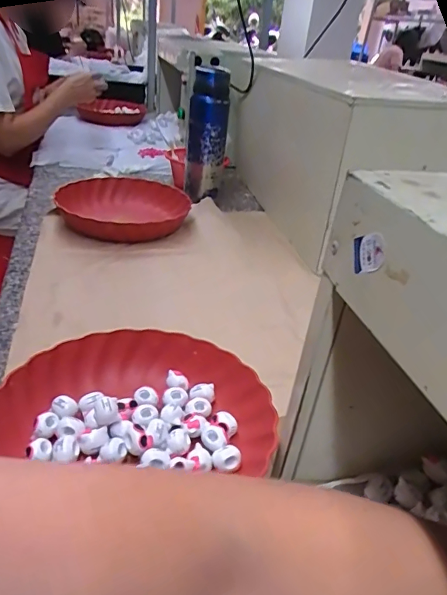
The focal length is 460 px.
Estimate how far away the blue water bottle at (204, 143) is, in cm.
95.5
